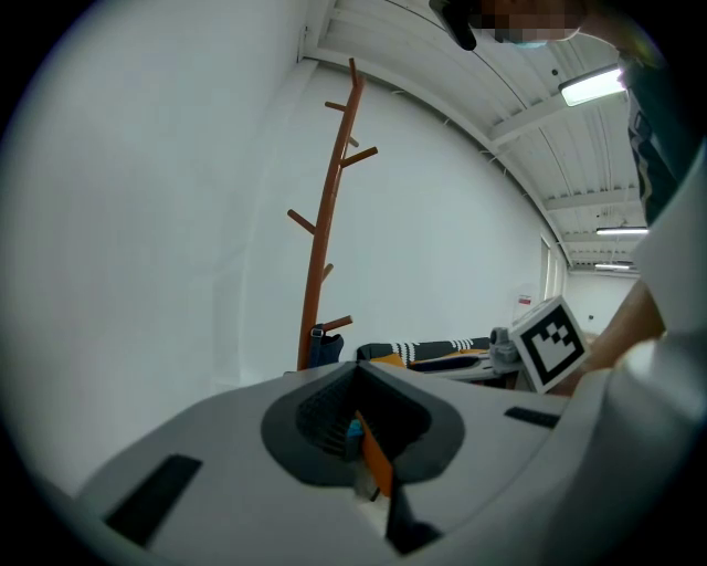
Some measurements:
Tell me the distance between the camera and the spot at column 324, row 243. No need to be exact. Reply in plain English.
The distance from the camera to the spot at column 324, row 243 comes out to 13 inches.
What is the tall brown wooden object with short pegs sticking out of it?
A coat rack
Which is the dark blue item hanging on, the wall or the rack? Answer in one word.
Rack
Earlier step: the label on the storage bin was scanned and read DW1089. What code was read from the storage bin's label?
DW1089
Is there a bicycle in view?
No, there isn't.
